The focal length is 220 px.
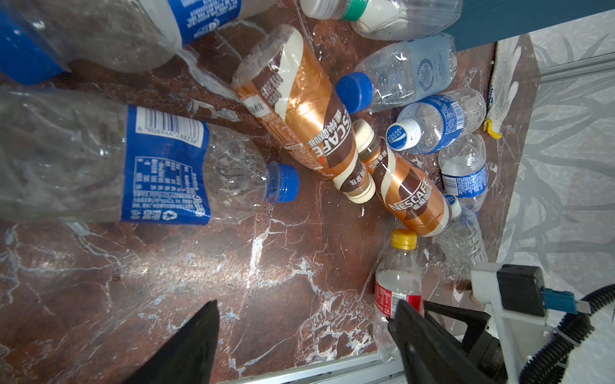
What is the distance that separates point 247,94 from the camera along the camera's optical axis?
0.135 metres

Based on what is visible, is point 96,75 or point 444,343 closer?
point 444,343

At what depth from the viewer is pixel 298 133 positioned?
0.498 feet

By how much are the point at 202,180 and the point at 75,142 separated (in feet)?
0.184

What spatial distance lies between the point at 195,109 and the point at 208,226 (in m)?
0.084

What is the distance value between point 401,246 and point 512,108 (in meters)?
0.538

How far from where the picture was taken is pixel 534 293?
17.2 cm

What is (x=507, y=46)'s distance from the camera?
448 mm

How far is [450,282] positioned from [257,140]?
19.00 inches

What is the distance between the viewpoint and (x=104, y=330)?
0.144 metres

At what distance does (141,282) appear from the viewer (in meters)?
0.152

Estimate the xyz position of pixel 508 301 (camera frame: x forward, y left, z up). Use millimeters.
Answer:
(184, -172, -88)

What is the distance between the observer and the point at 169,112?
15.0 cm

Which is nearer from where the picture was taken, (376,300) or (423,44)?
(423,44)

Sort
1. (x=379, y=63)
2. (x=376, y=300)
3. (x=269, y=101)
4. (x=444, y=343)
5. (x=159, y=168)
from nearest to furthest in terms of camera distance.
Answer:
1. (x=444, y=343)
2. (x=159, y=168)
3. (x=269, y=101)
4. (x=379, y=63)
5. (x=376, y=300)

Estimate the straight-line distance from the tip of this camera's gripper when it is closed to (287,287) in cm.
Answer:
13.6

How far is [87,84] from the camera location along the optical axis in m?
0.127

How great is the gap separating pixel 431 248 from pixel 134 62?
1.455 feet

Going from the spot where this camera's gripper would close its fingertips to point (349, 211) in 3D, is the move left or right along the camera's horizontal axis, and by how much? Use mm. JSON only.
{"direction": "right", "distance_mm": 52}

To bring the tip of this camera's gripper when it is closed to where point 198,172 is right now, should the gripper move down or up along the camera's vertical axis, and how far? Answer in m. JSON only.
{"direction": "up", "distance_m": 0.062}

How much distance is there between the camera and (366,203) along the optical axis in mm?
274

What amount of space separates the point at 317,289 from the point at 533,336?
187 mm

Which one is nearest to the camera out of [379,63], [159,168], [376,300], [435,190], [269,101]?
[159,168]

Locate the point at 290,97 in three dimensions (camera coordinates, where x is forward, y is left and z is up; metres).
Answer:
(0.135, 0.010, 0.055)

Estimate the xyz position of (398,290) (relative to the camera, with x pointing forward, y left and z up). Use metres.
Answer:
(0.257, -0.110, -0.110)

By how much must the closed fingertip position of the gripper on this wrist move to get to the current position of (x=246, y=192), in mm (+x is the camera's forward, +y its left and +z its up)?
(59, 41, 50)

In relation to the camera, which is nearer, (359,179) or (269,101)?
(269,101)
